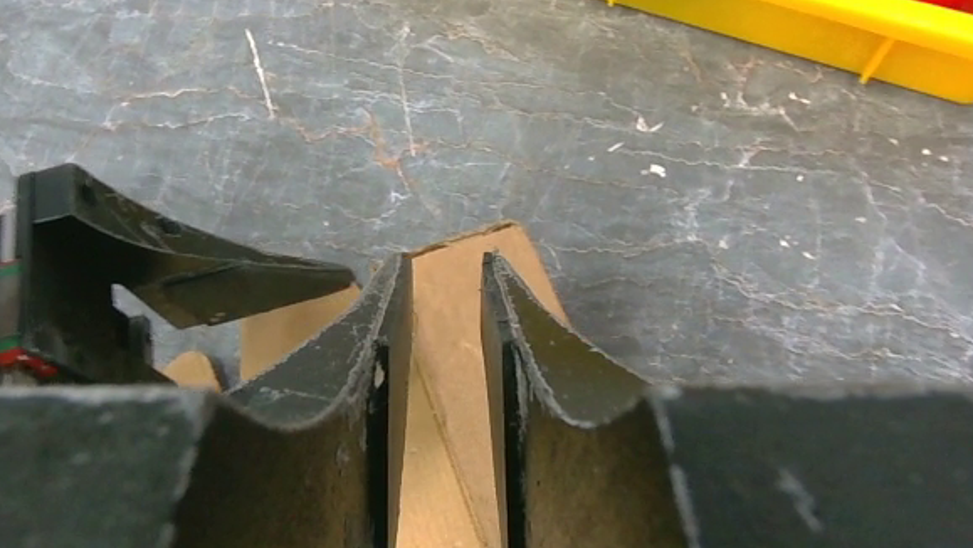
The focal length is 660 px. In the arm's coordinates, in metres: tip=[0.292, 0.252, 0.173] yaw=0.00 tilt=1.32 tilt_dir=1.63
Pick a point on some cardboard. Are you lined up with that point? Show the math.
Cardboard: at (447, 528)
Spot straight below the gripper: (520, 381)
Offset right in the picture ~ -0.013 m
Offset up in the picture ~ -0.055 m
Picture right, in the arm's axes = (cos(yaw), sin(yaw)) = (cos(0.00), sin(0.00)) = (1.000, 0.000)
Picture up, in the arm's axes = (-sin(yaw), cos(yaw)) = (0.000, 1.000)
Move = offset right * picture right + offset up * picture up = -0.013 * (1.000, 0.000) + (-0.055) * (0.000, 1.000) = (-0.013, -0.055) m
Goal = tip + move = (0.292, 0.252) + (-0.013, -0.055) = (0.279, 0.197) m
Distance to move = sqrt((-0.013)**2 + (-0.055)**2) = 0.057 m
Lined up (within 0.02 m)? 0.057 >= 0.02, so no
